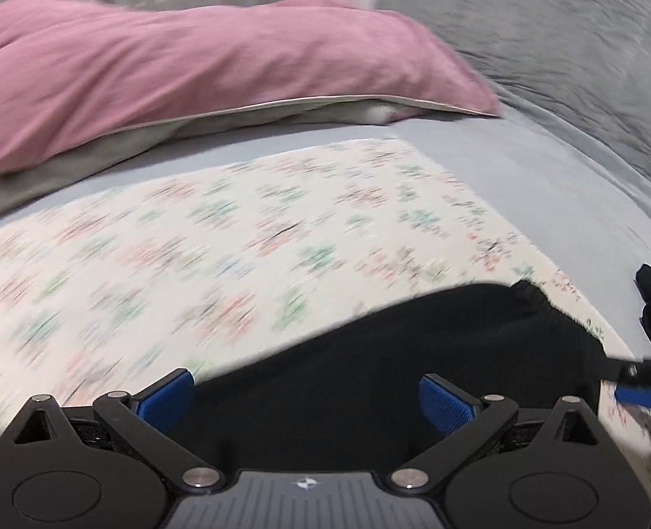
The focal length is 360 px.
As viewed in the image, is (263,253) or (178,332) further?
(263,253)

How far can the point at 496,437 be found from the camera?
74 millimetres

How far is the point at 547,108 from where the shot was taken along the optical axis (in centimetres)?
73.1

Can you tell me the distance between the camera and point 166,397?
10.8 cm

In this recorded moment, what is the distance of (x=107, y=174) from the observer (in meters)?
0.381

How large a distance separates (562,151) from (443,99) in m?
0.307

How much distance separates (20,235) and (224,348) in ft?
0.958

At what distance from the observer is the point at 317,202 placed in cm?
36.9

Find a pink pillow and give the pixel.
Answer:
(174, 72)

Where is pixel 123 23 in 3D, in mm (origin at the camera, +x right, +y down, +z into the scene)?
(-293, -374, 378)

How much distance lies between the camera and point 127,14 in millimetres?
413

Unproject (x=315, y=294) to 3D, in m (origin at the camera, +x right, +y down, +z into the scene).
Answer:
(-0.008, 0.023, 0.272)

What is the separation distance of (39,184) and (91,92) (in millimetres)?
133

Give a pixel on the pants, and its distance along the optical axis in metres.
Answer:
[412,348], 0.221 metres

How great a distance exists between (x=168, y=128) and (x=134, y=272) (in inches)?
9.64

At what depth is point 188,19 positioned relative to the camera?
432 millimetres

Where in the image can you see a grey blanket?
[578, 63]

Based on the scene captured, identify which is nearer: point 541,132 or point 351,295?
point 351,295

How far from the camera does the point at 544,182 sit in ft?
1.652

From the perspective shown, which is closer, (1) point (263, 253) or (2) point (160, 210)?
(1) point (263, 253)
